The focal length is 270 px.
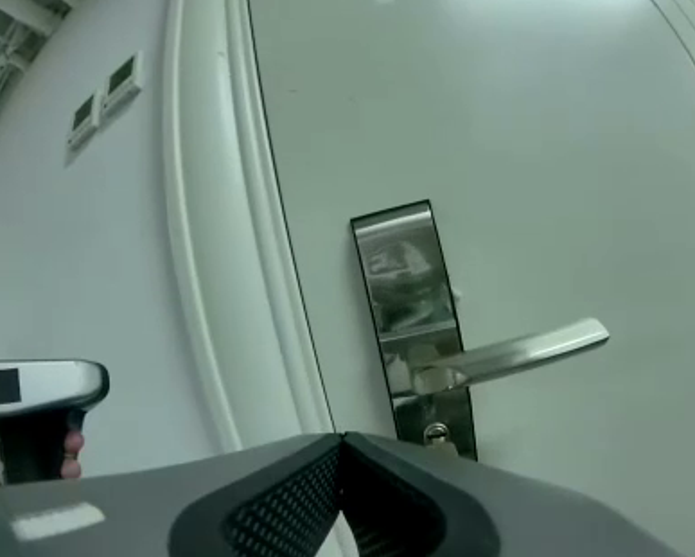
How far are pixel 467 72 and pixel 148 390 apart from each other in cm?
49.5

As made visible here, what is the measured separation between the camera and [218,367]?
232mm

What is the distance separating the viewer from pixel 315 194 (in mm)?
238

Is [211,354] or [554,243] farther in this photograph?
[211,354]

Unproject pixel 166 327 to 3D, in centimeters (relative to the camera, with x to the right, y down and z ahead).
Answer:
(-20.7, 5.3, 27.1)

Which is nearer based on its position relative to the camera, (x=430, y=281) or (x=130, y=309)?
(x=430, y=281)

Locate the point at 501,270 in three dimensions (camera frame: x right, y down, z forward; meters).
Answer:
(0.125, -0.008, 0.204)

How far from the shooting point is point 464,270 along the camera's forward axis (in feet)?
0.693

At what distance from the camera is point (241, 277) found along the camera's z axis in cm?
24.2

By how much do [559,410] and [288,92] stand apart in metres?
0.399

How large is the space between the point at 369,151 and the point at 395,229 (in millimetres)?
74

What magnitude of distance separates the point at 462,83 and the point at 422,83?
0.116ft

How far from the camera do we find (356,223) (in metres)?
0.227

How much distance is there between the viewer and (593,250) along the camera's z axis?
0.604ft

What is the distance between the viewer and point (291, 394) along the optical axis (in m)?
0.233

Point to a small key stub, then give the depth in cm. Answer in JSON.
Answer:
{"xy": [435, 432], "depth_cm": 21.0}

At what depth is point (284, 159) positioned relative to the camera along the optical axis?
24.5 centimetres

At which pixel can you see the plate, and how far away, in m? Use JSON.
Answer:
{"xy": [403, 295], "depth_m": 0.213}

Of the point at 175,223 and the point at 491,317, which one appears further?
the point at 175,223
